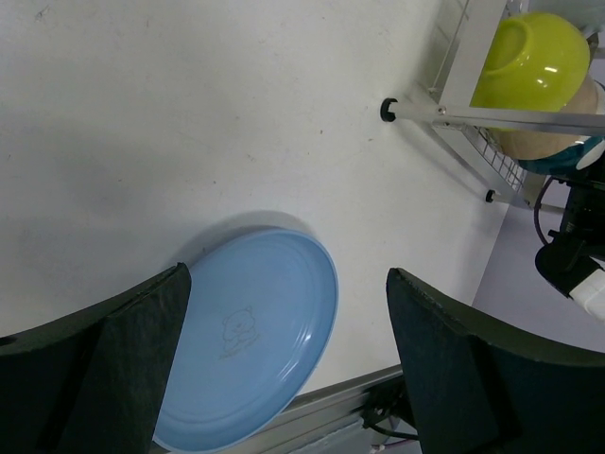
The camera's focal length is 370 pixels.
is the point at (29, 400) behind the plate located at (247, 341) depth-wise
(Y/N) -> N.
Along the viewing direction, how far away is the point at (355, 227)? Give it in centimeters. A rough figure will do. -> 40 cm.
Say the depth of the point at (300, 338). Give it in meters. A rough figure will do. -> 0.38 m.
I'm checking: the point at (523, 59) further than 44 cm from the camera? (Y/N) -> N.
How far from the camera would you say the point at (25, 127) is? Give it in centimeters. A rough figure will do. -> 18 cm.
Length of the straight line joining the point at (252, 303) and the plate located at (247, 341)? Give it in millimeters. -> 38 mm.
